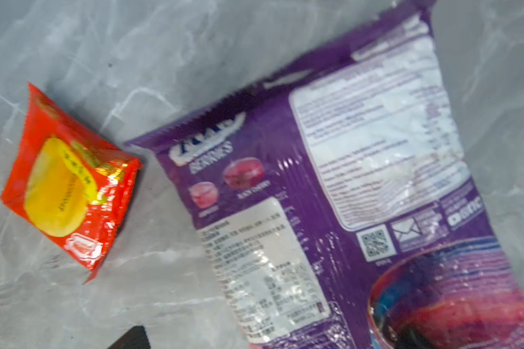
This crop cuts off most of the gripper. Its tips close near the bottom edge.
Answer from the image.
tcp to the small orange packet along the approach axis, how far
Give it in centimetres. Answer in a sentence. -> Along the tool axis, the small orange packet sits beyond the tool tip by 8.6 cm.
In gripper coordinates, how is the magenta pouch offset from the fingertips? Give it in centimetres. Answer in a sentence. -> I can touch the magenta pouch with my fingertips by moving 1.7 cm right, 5.2 cm up and 3.0 cm forward.
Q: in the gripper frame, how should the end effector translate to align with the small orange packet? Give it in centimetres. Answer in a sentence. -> Getting the TCP in line with the small orange packet takes 12.8 cm left and 2.5 cm up.
